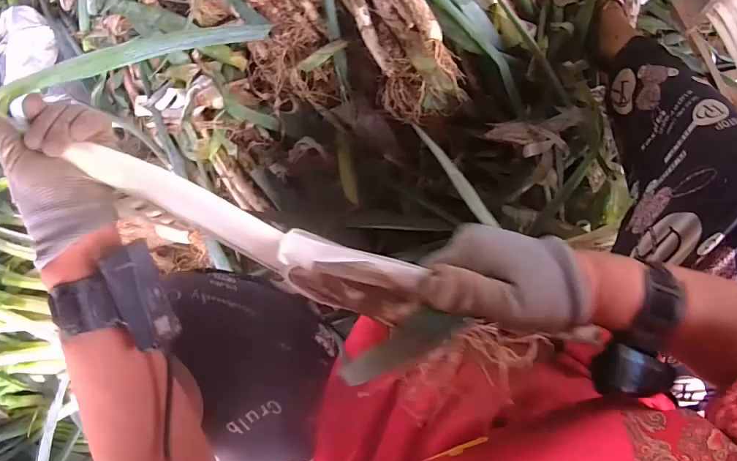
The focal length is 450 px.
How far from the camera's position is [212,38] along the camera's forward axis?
51.2 cm

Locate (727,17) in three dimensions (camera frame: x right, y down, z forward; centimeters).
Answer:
(53.9, -33.9, 45.5)

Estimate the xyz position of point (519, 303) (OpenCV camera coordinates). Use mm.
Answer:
(88, 40, 249)

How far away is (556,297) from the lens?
0.25 m

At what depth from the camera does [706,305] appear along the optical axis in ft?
0.81

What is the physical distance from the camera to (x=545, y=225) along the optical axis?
0.59 meters

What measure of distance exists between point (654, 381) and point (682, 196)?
0.724 feet

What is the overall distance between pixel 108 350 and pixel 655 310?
366 millimetres

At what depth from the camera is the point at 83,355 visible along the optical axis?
247 millimetres

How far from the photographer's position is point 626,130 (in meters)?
0.55

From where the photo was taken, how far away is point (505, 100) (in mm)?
630

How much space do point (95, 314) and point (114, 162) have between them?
101 millimetres

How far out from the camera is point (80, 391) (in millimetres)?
249

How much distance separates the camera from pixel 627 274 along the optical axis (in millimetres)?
260

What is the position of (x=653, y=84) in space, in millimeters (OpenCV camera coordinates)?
(378, -204, 489)
